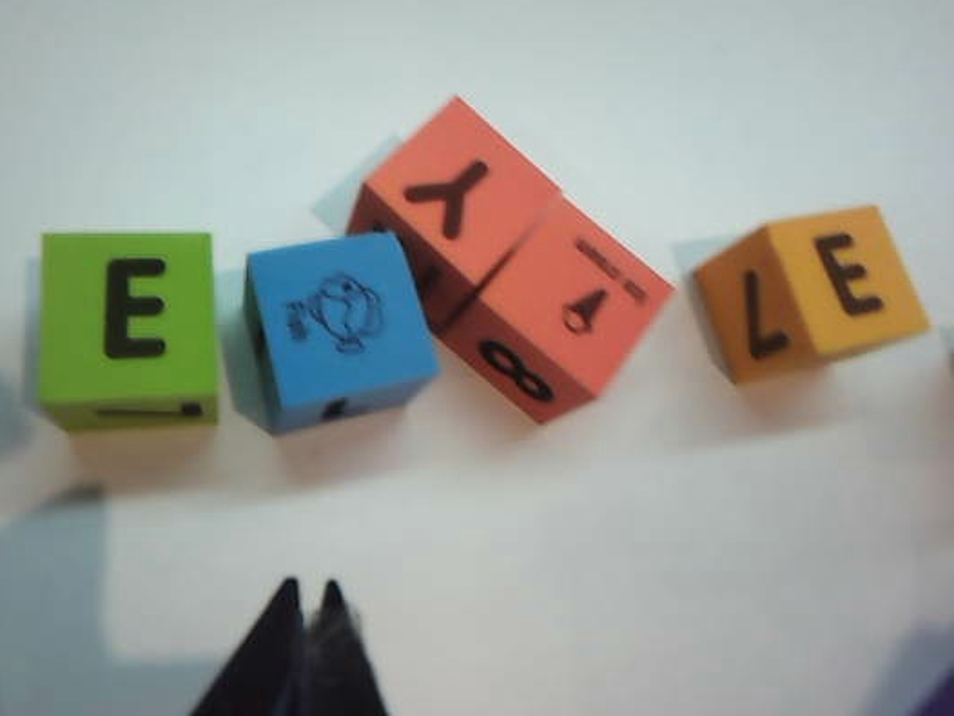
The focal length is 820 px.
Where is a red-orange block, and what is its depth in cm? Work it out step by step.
Location: (557, 321)
Edge pixels: (500, 388), (620, 245)
Size in pixels = √((620 − 500)² + (388 − 245)²) = 187 px
Physical size ≈ 6.7 cm
Distance from the camera = focal length × physical size / size in pixels = 820 × 6.7 / 187 = 29.4 cm
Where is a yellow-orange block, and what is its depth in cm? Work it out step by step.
Location: (815, 289)
Edge pixels: (786, 220), (831, 358)
Size in pixels = √((831 − 786)² + (358 − 220)²) = 145 px
Physical size ≈ 5.1 cm
Distance from the camera = focal length × physical size / size in pixels = 820 × 5.1 / 145 = 28.8 cm
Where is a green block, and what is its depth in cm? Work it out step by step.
Location: (129, 318)
Edge pixels: (42, 332), (214, 332)
Size in pixels = 214 − 42 = 172 px
Physical size ≈ 4.8 cm
Distance from the camera = focal length × physical size / size in pixels = 820 × 4.8 / 172 = 22.9 cm
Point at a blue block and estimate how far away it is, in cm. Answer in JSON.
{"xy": [343, 345], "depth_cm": 25.2}
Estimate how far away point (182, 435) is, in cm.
28.3
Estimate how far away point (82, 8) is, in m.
0.33
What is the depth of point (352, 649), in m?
0.08
